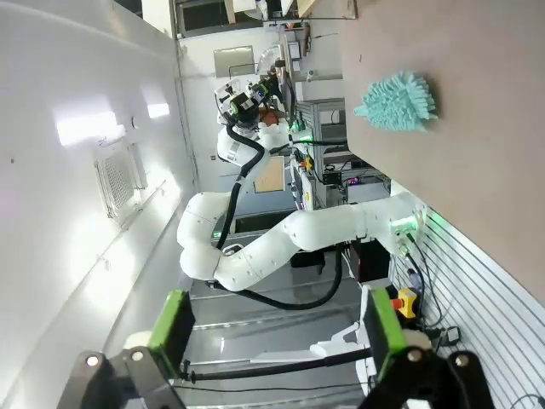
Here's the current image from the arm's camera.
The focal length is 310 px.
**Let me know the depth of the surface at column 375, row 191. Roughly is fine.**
~255 centimeters

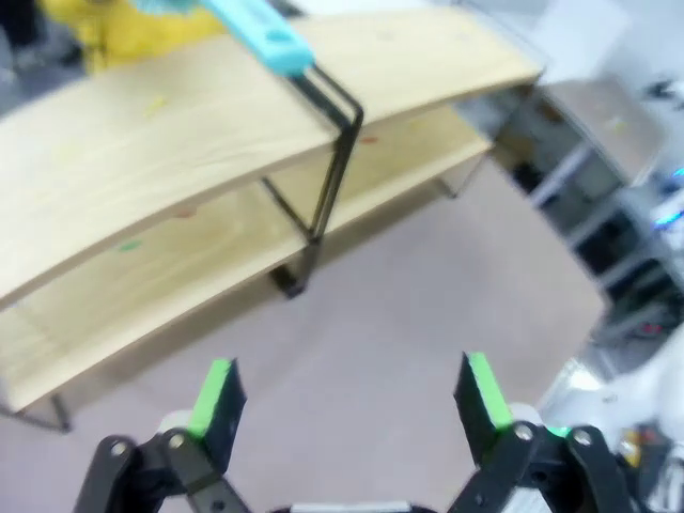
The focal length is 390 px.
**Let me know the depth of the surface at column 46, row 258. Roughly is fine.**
~20 centimeters

